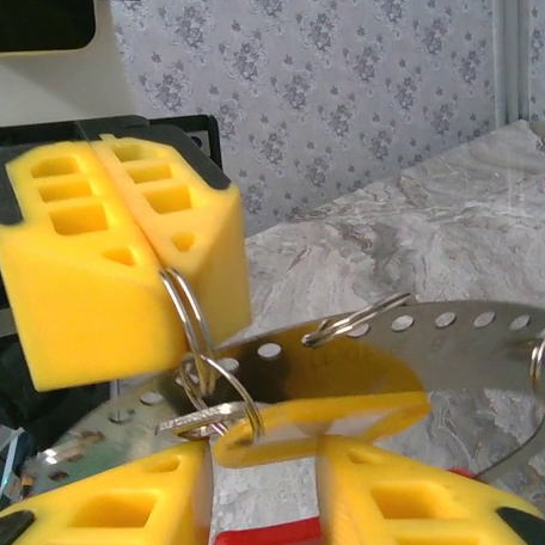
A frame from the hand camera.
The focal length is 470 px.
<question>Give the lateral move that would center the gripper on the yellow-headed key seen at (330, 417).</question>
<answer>From here, 12 mm right.</answer>
